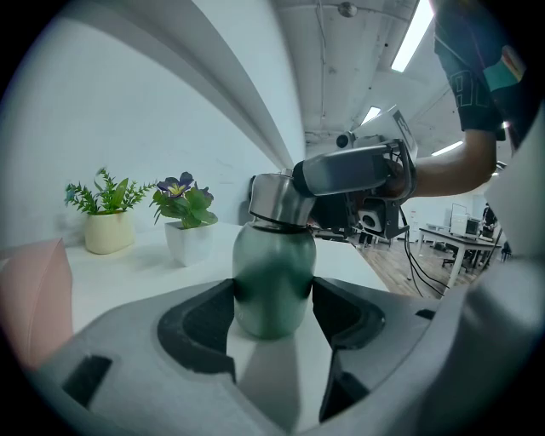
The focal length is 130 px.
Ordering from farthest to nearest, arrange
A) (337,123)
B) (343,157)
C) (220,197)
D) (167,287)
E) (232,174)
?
1. (337,123)
2. (232,174)
3. (220,197)
4. (167,287)
5. (343,157)

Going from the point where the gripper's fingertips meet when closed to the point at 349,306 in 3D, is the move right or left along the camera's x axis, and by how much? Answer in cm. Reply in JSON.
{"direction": "right", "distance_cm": 3.0}

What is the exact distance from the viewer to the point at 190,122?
387 millimetres

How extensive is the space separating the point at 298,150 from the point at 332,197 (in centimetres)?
245.6

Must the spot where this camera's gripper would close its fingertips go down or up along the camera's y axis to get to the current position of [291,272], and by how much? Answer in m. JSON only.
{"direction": "up", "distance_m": 0.019}

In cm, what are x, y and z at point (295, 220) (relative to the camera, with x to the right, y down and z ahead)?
(1.8, 0.3, 9.1)

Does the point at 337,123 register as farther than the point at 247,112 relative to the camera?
Yes

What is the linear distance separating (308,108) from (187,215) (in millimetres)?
3363

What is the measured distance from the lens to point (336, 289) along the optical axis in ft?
0.208

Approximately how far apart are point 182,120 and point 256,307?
596 millimetres

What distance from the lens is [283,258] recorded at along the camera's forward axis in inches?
2.83

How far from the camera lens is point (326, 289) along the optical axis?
69mm

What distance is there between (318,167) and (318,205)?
87 mm

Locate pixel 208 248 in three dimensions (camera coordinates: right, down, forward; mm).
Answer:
(-116, 59, 219)

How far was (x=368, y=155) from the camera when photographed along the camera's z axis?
6.5 centimetres

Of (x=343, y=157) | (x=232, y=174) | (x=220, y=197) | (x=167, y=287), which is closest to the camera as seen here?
(x=343, y=157)

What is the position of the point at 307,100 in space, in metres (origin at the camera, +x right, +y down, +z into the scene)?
(0.759, -2.395, 2.070)

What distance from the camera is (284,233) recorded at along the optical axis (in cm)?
7.5

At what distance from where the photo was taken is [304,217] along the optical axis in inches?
3.16

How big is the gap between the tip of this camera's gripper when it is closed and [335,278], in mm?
145

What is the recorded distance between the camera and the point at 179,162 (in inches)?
15.48

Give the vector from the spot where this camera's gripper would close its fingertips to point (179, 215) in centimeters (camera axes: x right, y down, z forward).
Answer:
(-12.8, -5.5, 3.7)

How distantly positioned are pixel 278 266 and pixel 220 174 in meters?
0.672

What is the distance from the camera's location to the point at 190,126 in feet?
1.290

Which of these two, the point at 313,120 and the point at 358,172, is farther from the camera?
the point at 313,120

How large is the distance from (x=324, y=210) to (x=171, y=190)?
0.213 m

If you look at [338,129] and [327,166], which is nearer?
[327,166]
